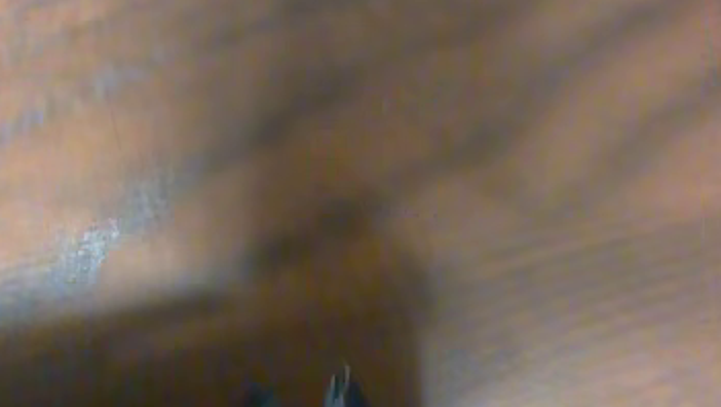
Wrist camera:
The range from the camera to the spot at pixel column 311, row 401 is 0.143 metres.
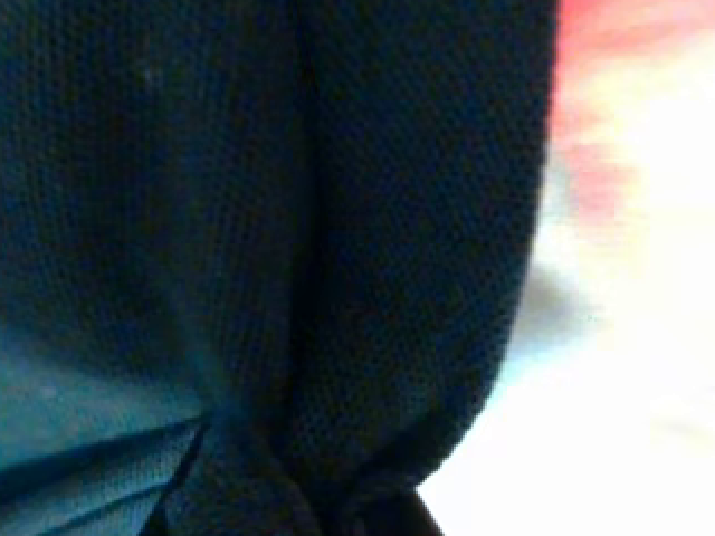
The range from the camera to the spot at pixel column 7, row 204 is 0.086 metres.
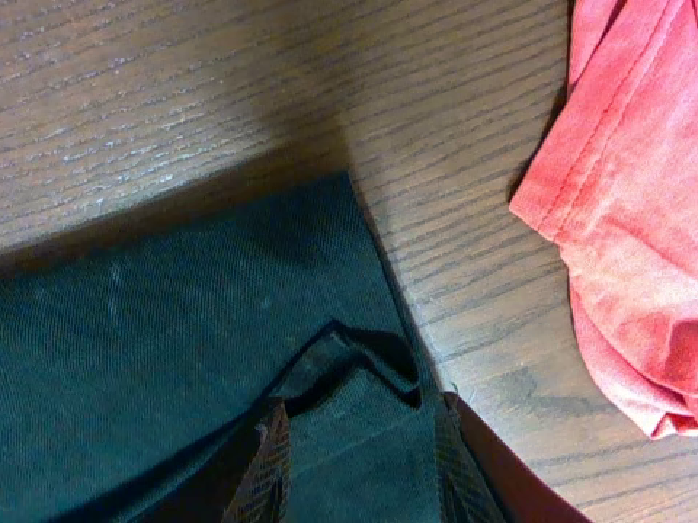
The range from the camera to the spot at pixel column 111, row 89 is 0.136 metres.
